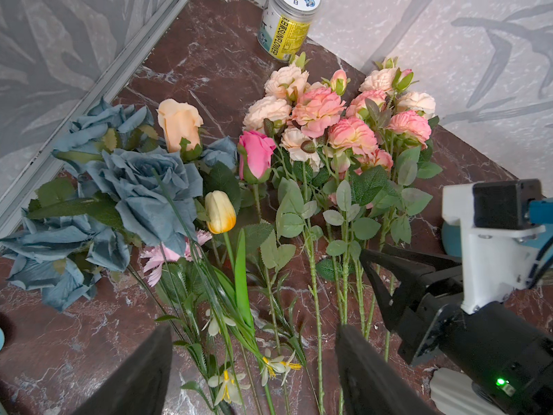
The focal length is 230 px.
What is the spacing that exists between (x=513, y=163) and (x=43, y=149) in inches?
35.71

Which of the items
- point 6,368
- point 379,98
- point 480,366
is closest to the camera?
point 480,366

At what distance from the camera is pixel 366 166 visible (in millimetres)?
363

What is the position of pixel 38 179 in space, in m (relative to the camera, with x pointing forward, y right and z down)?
(0.284, -0.323, -0.035)

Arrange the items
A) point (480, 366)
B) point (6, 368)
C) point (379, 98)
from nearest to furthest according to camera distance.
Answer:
point (480, 366)
point (6, 368)
point (379, 98)

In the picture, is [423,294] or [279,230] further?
[279,230]

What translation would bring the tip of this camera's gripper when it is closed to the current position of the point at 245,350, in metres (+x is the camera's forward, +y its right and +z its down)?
(0.203, -0.032, 0.123)

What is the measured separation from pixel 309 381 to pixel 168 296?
8.58 inches

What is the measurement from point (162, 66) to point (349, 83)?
0.343 meters

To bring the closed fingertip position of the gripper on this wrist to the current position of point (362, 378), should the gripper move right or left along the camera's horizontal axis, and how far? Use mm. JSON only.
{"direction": "right", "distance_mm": 36}

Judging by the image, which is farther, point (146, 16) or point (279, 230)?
point (146, 16)

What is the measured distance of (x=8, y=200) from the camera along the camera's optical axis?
0.898 feet

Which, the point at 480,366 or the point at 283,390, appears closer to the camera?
the point at 480,366

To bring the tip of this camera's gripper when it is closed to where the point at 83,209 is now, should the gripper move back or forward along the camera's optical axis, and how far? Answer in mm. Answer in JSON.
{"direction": "forward", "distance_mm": 59}

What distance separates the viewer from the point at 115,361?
9.64 inches

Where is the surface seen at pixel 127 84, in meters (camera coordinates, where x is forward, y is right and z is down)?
(0.317, -0.219, -0.167)

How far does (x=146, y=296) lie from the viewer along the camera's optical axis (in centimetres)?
26.9

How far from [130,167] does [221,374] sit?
200 mm

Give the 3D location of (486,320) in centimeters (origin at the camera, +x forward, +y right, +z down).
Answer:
(18.6, 15.3, 7.7)

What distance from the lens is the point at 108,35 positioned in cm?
33.2

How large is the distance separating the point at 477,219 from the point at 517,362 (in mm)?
89

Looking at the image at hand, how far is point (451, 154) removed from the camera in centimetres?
52.3

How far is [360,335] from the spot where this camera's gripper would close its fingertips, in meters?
0.040

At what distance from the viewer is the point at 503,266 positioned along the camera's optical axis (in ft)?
0.611

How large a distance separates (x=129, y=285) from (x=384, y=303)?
285 millimetres

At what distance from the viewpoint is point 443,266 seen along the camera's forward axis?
240 millimetres

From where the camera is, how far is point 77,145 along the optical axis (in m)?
0.187
